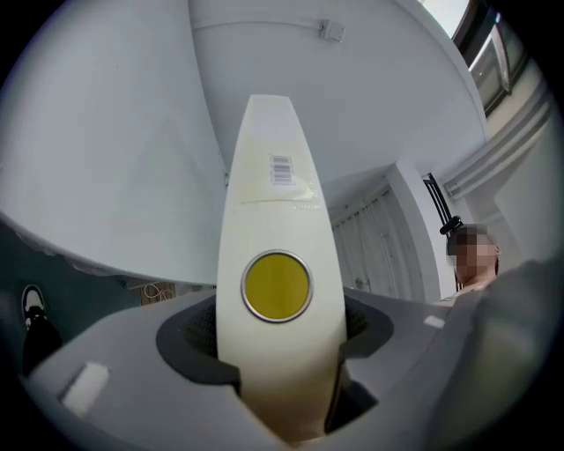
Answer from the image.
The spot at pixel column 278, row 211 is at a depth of 9.5 centimeters.
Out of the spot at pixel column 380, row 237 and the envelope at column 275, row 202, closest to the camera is the envelope at column 275, row 202.
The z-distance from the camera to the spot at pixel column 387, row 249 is 169.9 centimeters.
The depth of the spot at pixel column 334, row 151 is 89.0 centimeters.
